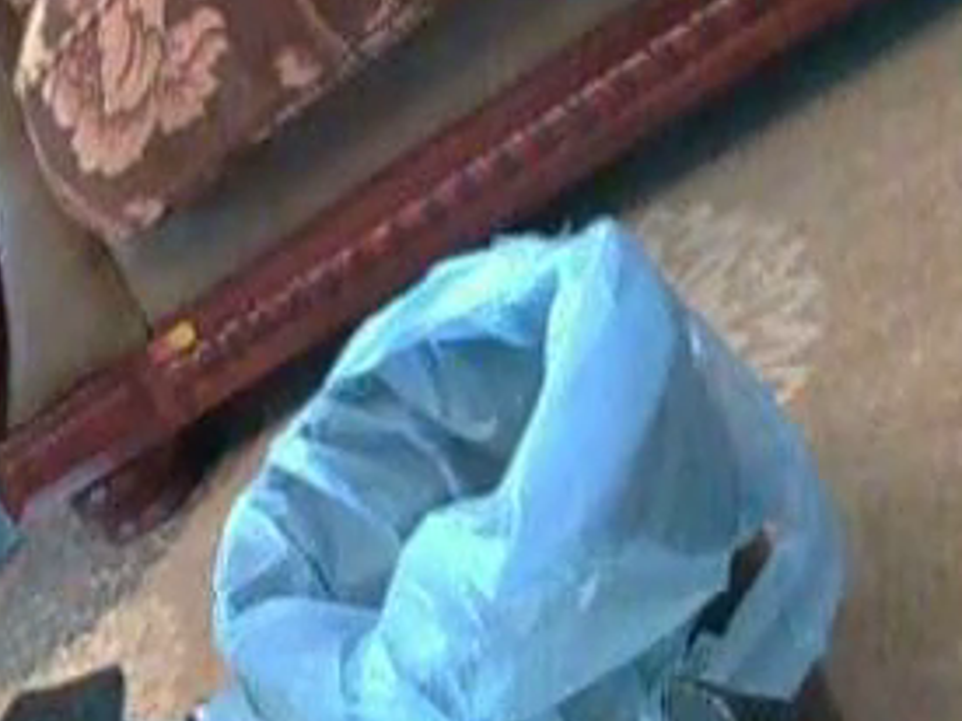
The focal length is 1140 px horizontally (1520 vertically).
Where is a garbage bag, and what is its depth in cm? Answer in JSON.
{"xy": [474, 558], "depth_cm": 38.1}
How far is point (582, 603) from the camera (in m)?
0.370
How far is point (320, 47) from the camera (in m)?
0.968
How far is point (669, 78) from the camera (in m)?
0.987
